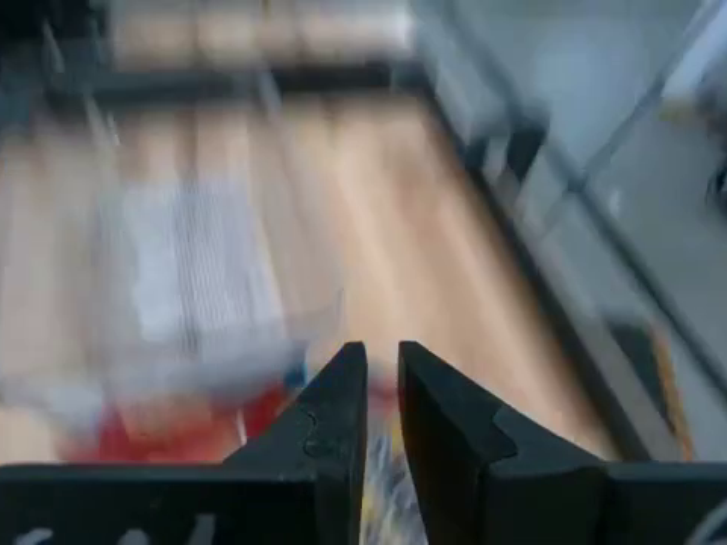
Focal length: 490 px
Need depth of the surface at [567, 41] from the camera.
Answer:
89.7 inches.
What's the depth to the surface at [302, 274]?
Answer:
13.8 inches.
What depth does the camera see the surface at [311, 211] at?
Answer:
15.3 inches.
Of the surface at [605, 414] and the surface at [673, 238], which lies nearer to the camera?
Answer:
The surface at [605, 414].
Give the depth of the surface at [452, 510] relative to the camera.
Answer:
2.9 inches.
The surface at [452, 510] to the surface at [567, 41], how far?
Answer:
103.4 inches.
